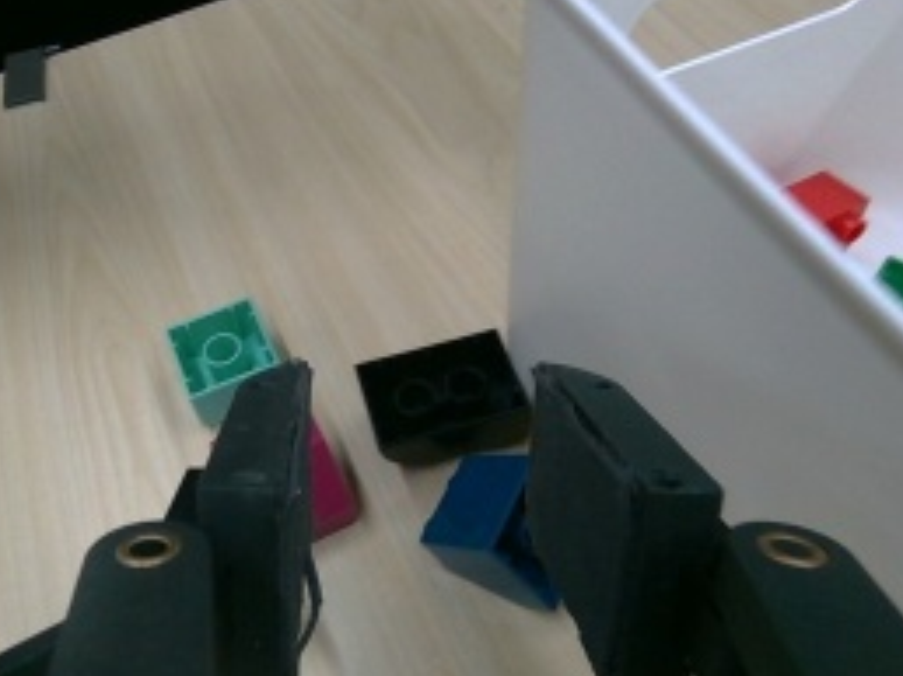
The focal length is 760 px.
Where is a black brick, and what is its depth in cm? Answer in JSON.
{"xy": [442, 390], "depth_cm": 23.9}
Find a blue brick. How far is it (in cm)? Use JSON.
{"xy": [481, 520], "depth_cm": 20.8}
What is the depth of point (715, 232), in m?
0.11
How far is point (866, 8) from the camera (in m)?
0.22
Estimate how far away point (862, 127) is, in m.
0.25
